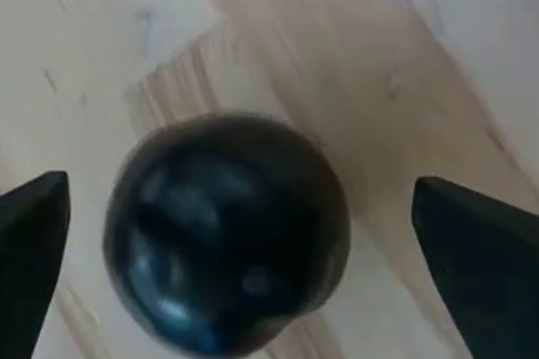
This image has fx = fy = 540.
### how far left-right is the glossy near-black round fruit relative to the hand
Give it in metres.
Left by 0.004 meters.

### Need the vertical delta between the gripper's pointing axis and the glossy near-black round fruit in tool coordinates. Give it in metres.
Down by 0.009 meters.

### How far off is the glossy near-black round fruit from whoever took this picture?
[1] 0.110 meters [2] 0.065 meters
1

